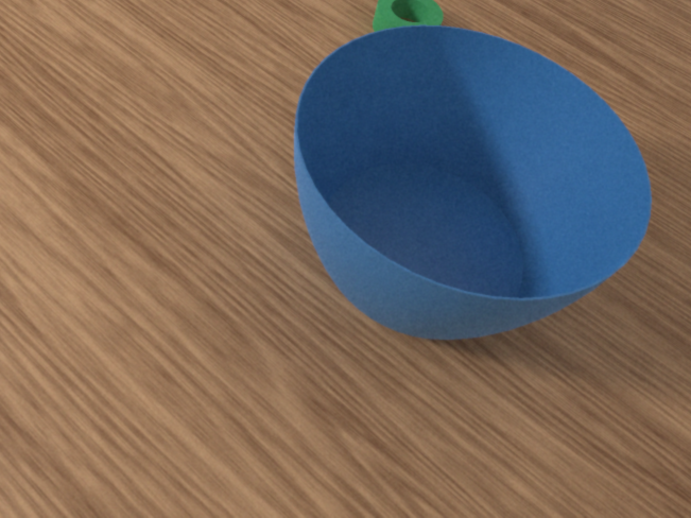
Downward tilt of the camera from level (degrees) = 56
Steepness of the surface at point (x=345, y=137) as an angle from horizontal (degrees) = 71
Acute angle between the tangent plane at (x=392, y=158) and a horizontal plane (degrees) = 64
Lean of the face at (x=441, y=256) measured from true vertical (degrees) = 90
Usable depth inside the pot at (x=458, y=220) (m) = 0.094
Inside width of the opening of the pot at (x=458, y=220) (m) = 0.180
